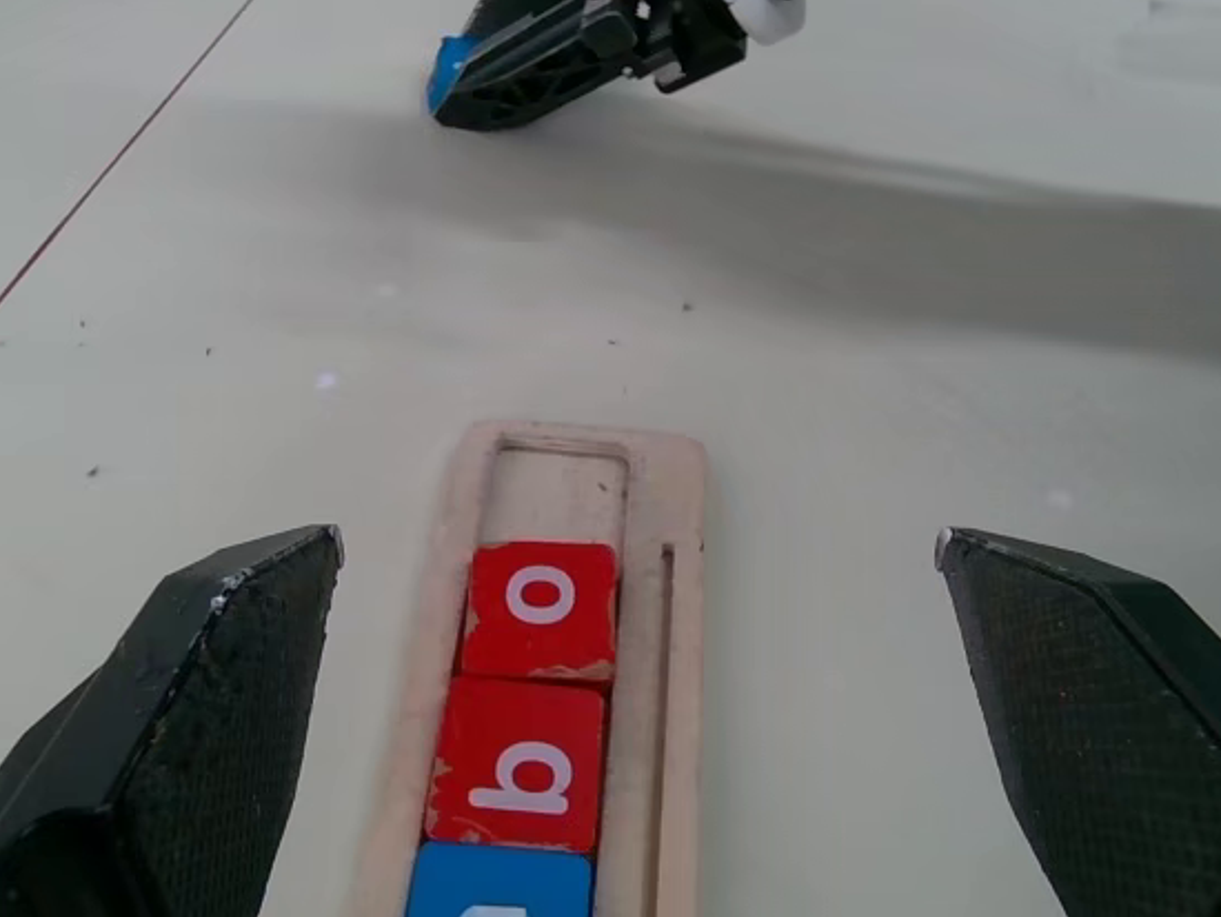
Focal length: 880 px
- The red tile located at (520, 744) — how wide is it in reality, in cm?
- 3 centimetres
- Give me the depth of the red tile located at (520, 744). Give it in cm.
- 16 centimetres
